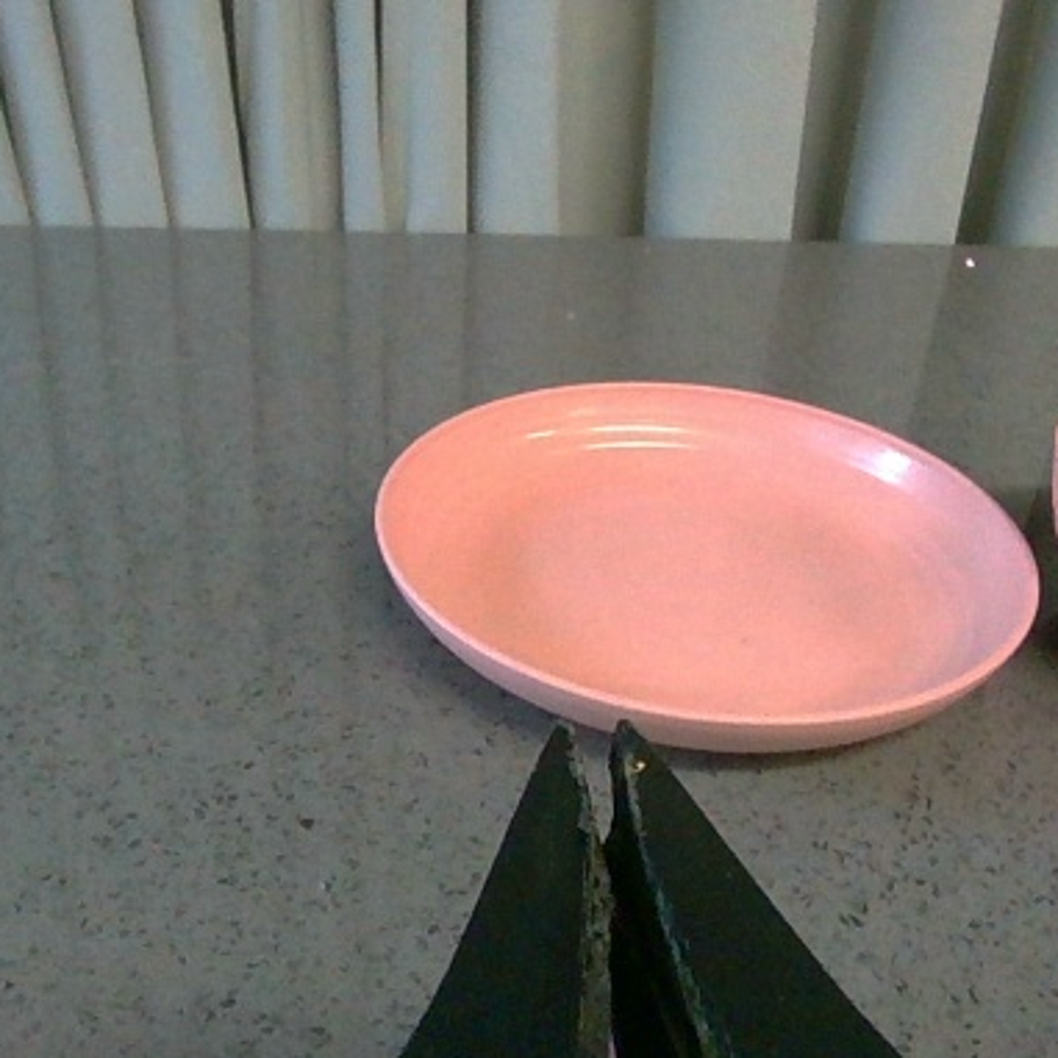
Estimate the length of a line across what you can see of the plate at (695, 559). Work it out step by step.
Actual size ≈ 17.7 cm
Opposite edges: (373, 513), (1030, 622)
Apparent size = √((1030 − 373)² + (622 − 513)²) = 666 px
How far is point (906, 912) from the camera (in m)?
0.24
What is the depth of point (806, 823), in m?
0.26
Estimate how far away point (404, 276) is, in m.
0.63
